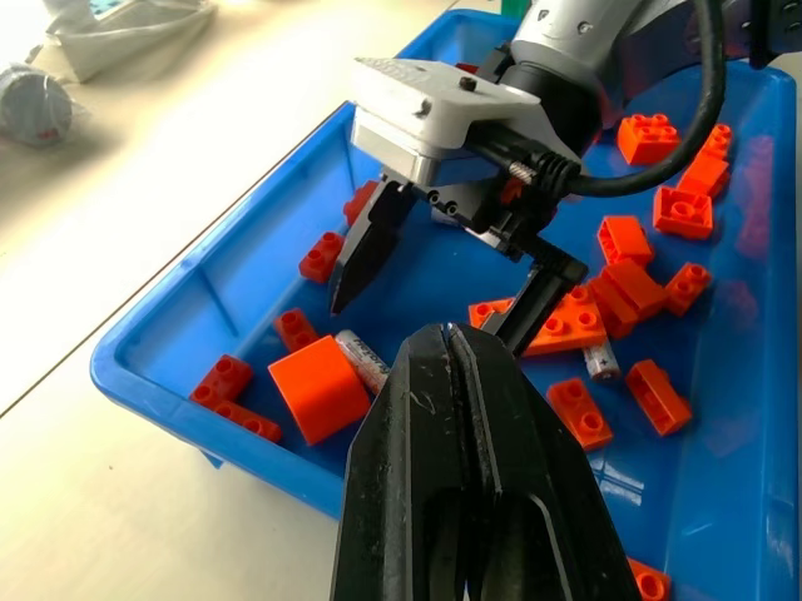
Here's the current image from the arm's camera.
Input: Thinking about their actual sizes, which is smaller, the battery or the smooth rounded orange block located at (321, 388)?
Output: the battery
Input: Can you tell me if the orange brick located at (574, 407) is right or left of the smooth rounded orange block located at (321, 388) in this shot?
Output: right
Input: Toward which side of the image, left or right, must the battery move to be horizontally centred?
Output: left
